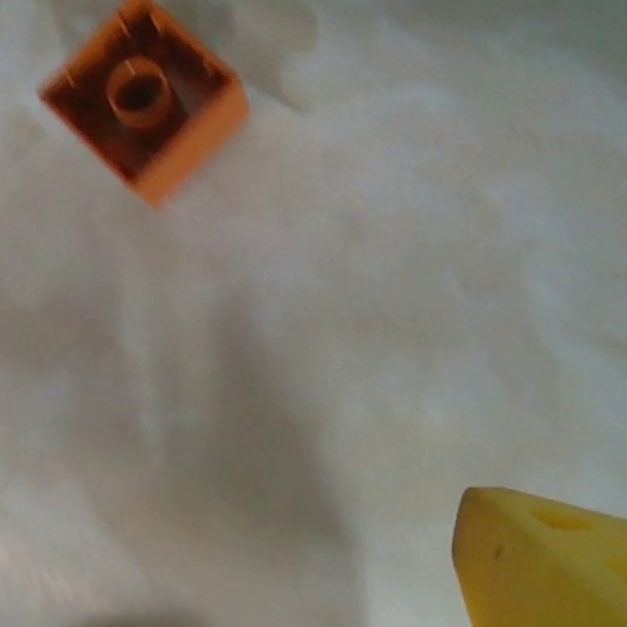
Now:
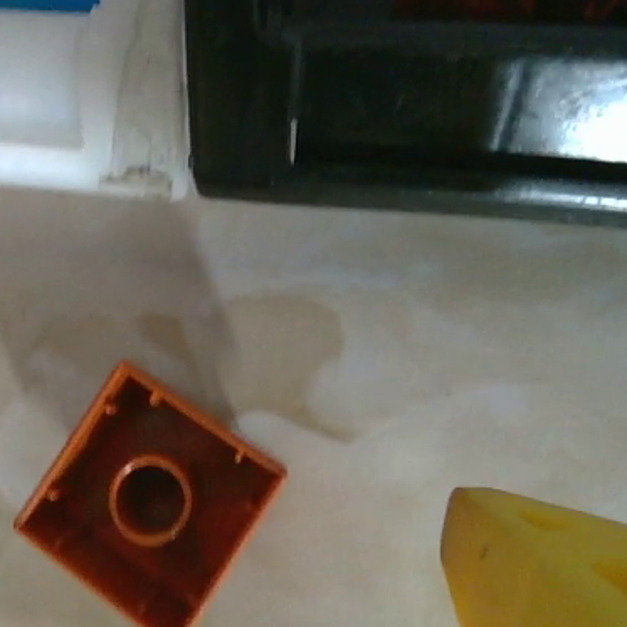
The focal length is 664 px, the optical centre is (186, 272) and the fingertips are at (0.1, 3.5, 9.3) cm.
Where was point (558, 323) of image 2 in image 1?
[491, 49]
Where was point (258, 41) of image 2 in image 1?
out of view
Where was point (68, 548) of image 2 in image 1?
[73, 114]
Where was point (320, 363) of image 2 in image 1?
[296, 50]
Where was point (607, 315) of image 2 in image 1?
[533, 49]
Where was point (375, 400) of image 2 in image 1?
[333, 84]
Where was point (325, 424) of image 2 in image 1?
[290, 96]
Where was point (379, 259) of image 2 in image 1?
out of view
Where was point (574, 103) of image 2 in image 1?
out of view
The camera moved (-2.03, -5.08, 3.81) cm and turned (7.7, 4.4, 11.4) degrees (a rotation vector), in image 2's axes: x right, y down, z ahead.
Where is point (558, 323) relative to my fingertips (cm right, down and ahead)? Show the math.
Same point in image 1: (491, 49)
Lens distortion: small
Corrected for the turn = (491, 49) rotated by (-7.7, -4.4, -11.4) degrees = (383, 102)
Parallax in y = 102 − 323 = -221 px
Pixels from centre = 102 − 272 = -170 px
Depth = (focal length × move down − pixels from centre × move ahead) / parallax = (664 × (-5.08) − (-170) × 3.81) / (-221) = (-3373.12 − (-647.7)) / (-221) = -2725.42 / (-221) = 12.3 cm
Right of the camera = (x − centre x) × depth / focal length = (558 − 186) × 12.3 / 664 = 6.9 cm
Down from the camera = (y − centre y) × depth / focal length = (323 − 272) × 12.3 / 664 = 0.9 cm
From the fingertips = (right, down, depth) − fingertips = (6.9, 0.9, 12.3) − (0.1, 3.5, 9.3) = (6.8, -2.6, 3.0) cm
Is that point where the fingertips would close? no
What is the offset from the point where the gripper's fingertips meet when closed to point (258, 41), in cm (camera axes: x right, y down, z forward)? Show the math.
Same point in image 1: out of view, so can't triangulate
Depth by eye ≈ 8.7 cm
Right of the camera = (x − centre x) × depth / focal length = (258 − 186) × 8.7 / 664 = 0.9 cm
Down from the camera = (y − centre y) × depth / focal length = (41 − 272) × 8.7 / 664 = -3.0 cm
From the fingertips = (right, down, depth) − fingertips = (0.9, -3.0, 8.7) − (0.1, 3.5, 9.3) = (0.8, -6.5, -0.6) cm
Is that point where the fingertips would close? no
